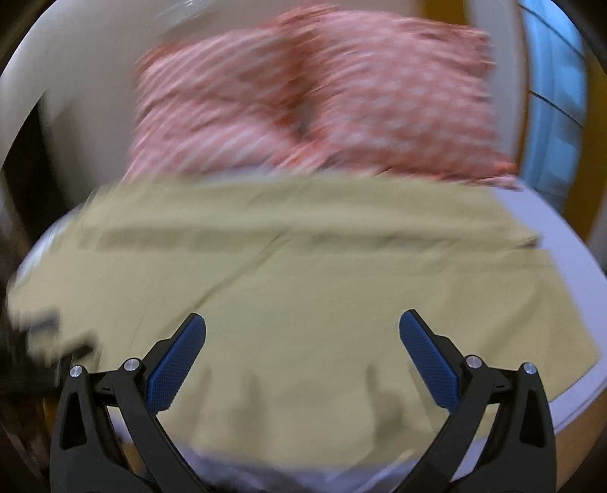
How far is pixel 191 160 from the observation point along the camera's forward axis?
0.406 m

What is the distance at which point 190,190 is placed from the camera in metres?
0.338

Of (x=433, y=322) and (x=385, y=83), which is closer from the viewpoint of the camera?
(x=433, y=322)

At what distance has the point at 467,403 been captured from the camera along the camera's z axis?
0.138 ft

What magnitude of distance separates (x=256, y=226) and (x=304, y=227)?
5.4 centimetres

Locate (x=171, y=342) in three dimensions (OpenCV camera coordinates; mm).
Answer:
(-54, 39, 79)

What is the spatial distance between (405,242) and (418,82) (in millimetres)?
295

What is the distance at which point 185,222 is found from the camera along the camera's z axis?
0.274 meters

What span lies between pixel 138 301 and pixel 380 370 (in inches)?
8.93

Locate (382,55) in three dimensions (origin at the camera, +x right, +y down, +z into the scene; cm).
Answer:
(13.9, -33.7, 29.0)

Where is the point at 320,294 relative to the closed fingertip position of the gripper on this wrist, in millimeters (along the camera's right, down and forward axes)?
(13, 3, 59)

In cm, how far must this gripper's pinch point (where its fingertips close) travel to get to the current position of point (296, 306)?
5.4

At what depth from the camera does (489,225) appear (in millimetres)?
244

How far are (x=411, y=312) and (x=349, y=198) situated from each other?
0.211m

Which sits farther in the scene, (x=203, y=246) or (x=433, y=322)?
(x=203, y=246)

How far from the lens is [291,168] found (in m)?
0.409

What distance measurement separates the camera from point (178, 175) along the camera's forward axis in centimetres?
41.3

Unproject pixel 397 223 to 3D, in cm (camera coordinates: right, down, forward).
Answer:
(11.0, -2.7, 25.7)

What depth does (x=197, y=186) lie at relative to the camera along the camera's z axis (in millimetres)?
339

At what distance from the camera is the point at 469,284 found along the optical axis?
0.177 meters

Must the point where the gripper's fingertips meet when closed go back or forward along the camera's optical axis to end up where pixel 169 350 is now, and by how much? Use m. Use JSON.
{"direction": "back", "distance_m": 0.056}

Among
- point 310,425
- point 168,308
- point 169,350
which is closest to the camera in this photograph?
point 169,350

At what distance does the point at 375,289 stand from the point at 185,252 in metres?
0.205

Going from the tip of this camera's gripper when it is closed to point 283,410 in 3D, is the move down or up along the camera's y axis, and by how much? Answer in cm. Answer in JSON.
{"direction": "down", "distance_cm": 6.4}

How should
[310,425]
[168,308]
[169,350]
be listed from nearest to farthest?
[169,350]
[310,425]
[168,308]

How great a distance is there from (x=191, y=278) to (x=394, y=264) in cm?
19.7

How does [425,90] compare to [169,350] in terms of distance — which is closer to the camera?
[169,350]
